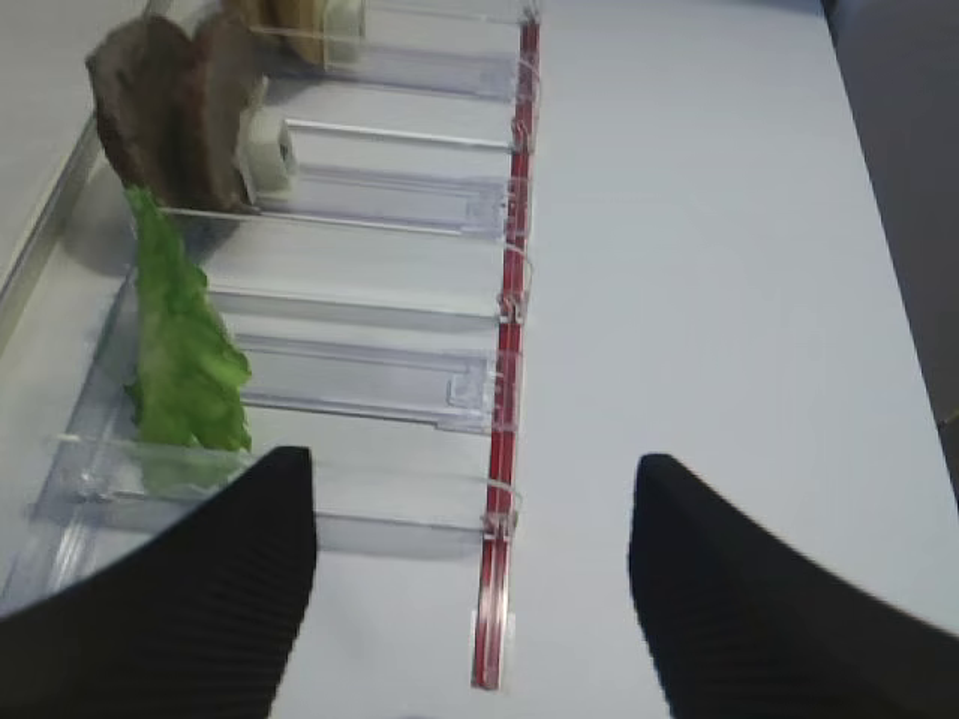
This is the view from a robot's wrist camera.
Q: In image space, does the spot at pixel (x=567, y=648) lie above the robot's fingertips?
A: No.
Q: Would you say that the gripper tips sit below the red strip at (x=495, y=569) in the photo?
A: No.
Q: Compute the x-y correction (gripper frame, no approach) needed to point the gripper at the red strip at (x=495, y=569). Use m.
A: Right 0.006 m and down 0.128 m.
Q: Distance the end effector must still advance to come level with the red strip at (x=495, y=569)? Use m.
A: 0.136 m.
